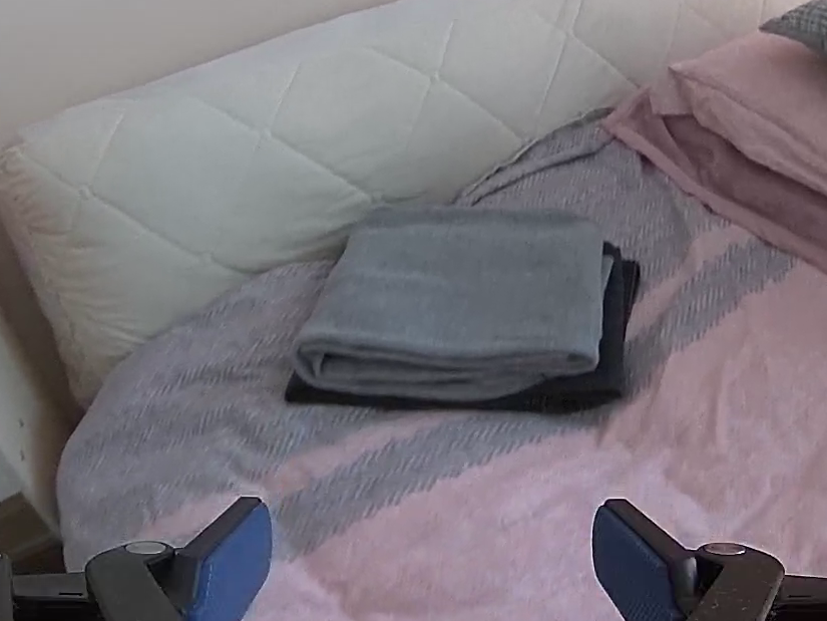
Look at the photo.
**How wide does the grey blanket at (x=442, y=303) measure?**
The grey blanket at (x=442, y=303): about 28.6 cm.

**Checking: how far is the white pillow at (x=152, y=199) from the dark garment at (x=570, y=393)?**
About 51.8 cm.

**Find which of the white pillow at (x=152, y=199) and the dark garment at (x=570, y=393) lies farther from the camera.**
The white pillow sits farther back.

